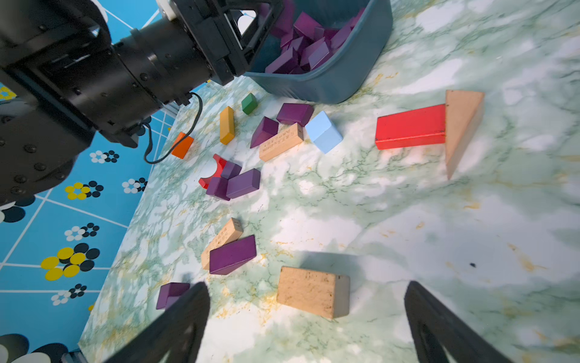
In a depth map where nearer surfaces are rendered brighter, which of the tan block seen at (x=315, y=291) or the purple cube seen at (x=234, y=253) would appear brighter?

the tan block

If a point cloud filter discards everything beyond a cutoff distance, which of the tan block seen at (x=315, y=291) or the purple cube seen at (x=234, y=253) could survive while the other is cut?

the tan block

